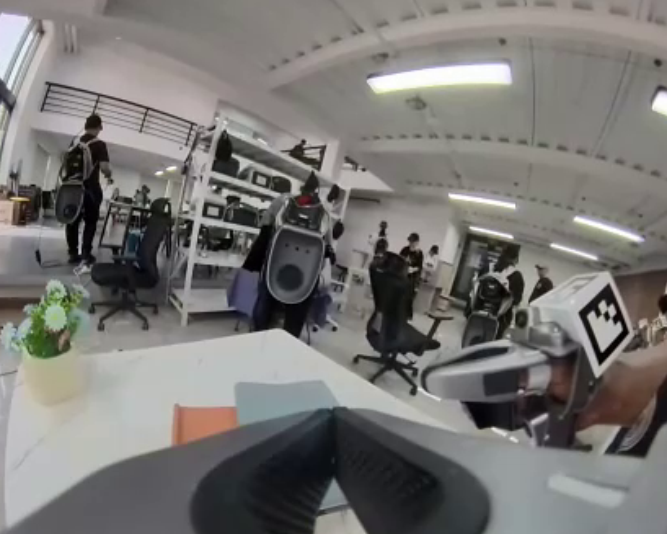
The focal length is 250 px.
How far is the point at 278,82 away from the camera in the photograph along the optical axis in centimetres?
245.7

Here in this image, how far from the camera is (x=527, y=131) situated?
226.2 centimetres

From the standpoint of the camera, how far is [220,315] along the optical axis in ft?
8.057

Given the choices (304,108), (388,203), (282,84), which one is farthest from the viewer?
(388,203)

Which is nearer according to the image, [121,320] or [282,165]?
[121,320]

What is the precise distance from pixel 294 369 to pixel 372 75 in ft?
7.785

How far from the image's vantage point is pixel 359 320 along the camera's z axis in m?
3.708

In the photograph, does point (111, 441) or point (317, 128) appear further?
point (317, 128)

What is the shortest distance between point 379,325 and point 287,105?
116.17 inches

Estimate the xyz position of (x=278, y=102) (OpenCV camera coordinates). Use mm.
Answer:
(-693, -2149, 2862)

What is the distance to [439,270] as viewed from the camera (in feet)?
17.097

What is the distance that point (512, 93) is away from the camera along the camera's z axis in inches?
71.96

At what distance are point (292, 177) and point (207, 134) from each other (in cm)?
131.5

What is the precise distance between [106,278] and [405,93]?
343.8 centimetres

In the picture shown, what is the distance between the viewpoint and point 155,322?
6.236ft

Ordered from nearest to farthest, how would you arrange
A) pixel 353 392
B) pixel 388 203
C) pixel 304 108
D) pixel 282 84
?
pixel 353 392 < pixel 282 84 < pixel 304 108 < pixel 388 203

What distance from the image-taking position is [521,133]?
2357mm

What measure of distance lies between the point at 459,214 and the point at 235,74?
5107 millimetres

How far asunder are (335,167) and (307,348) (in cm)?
368.9

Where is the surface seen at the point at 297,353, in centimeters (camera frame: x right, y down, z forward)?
(-10.0, 24.2, 65.5)

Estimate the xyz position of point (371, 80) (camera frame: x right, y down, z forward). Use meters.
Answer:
(0.338, -1.649, 1.917)

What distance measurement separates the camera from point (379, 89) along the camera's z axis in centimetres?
199.8

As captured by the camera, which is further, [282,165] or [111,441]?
[282,165]
